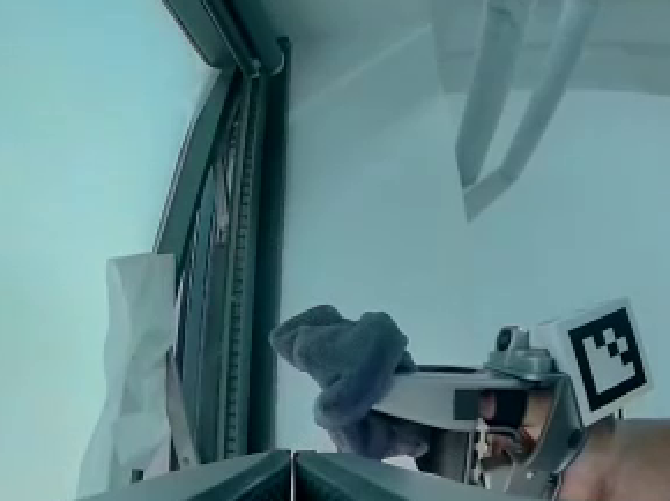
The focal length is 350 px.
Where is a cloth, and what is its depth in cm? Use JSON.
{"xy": [340, 368], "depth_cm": 20.2}
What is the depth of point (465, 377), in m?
0.195
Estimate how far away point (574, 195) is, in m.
1.309
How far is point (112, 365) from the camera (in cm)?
40.2
